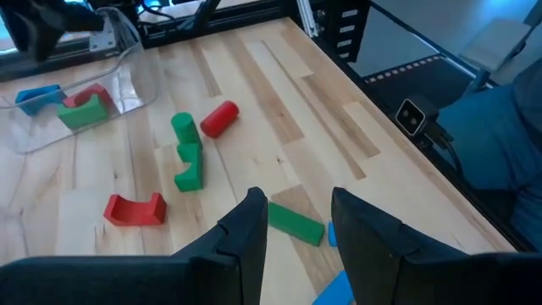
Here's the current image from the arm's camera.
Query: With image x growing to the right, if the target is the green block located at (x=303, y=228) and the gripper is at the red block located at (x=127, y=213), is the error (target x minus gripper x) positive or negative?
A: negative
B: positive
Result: B
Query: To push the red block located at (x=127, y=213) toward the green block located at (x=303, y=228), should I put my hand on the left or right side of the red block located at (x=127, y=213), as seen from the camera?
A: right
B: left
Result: B
